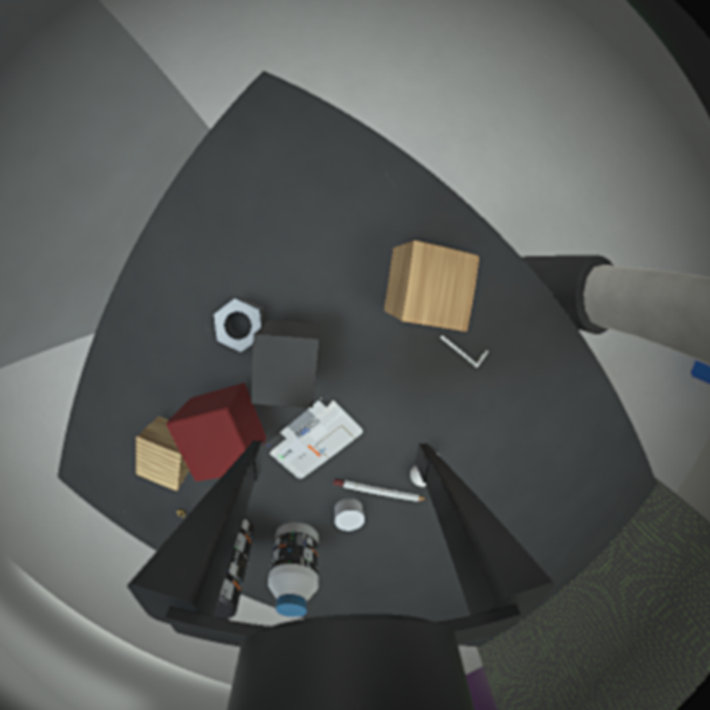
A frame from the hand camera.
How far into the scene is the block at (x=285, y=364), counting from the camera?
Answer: 20.6 cm
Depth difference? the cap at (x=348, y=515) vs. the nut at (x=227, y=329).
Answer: 5.3 cm
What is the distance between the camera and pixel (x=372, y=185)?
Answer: 24.5 cm
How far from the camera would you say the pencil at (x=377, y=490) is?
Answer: 31.5 cm
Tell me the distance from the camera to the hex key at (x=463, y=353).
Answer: 29.0 cm
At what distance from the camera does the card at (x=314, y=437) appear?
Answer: 29.7 cm
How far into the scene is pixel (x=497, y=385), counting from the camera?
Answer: 30.6 cm
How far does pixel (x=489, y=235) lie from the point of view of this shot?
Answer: 26.7 cm
